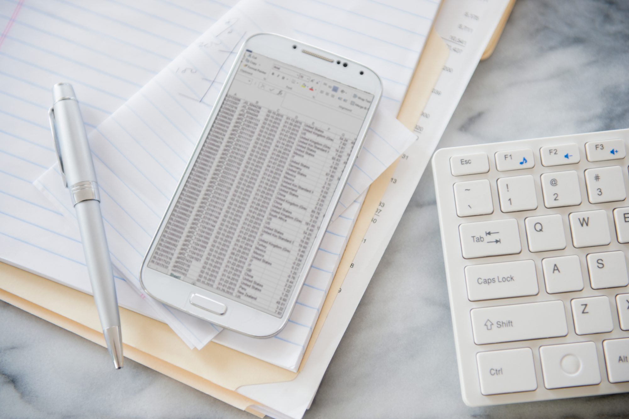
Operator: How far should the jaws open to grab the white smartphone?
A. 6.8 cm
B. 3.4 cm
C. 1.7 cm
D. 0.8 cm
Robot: A.
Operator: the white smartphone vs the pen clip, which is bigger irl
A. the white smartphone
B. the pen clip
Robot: A.
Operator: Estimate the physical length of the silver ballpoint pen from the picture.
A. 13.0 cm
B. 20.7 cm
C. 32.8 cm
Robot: A.
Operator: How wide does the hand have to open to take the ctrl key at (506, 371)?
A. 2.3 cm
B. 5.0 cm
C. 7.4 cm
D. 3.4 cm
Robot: A.
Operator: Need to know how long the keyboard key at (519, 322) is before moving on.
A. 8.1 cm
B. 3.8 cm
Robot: B.
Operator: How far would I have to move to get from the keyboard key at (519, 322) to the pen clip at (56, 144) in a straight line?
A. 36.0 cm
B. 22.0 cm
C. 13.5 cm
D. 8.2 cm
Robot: B.
